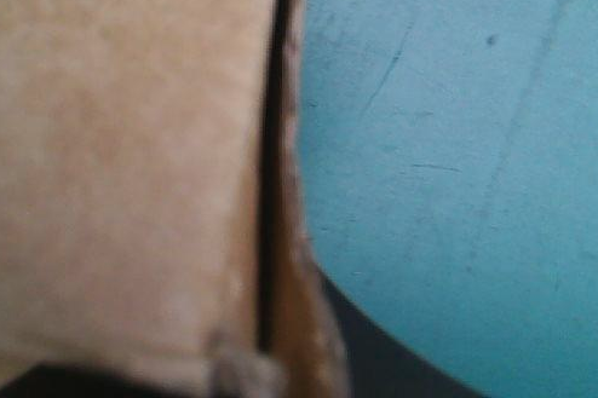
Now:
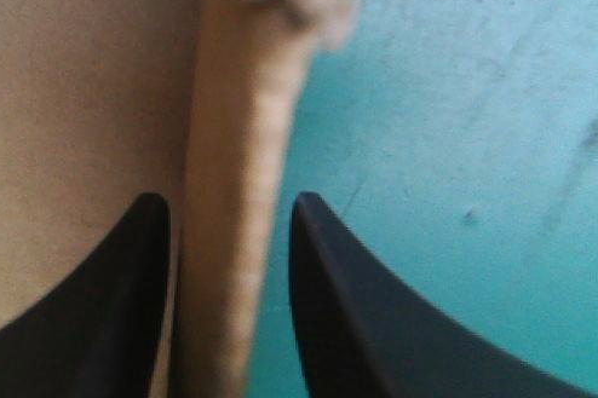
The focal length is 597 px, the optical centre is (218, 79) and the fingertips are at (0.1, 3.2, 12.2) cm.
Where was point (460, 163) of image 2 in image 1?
[481, 2]
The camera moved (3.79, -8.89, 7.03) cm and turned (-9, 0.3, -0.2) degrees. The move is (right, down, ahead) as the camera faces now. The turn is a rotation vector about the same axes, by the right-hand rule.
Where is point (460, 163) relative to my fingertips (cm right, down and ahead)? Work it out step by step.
Match in image 1: (481, 2)
Lens distortion: small
Without the rotation = (481, 2) rotated by (9, -0.3, 0.2) degrees = (486, -95)
Disparity in y = -95 - 163 = -258 px
Pixels from centre = -95 - 79 = -174 px
Depth = (focal length · move down - pixels from centre · move ahead) / disparity = (597 · (-8.89) - (-174) · 7.03) / (-258) = (-5307.33 - (-1223.22)) / (-258) = -4084.11 / (-258) = 15.8 cm
Right of the camera = (x - centre x) · depth / focal length = (460 - 218) · 15.8 / 597 = 6.4 cm
Down from the camera = (y - centre y) · depth / focal length = (163 - 79) · 15.8 / 597 = 2.2 cm
Offset = (right, down, depth) - fingertips = (6.4, 2.2, 15.8) - (0.1, 3.2, 12.2) = (6.3, -1.0, 3.6) cm
Between the fingers? no
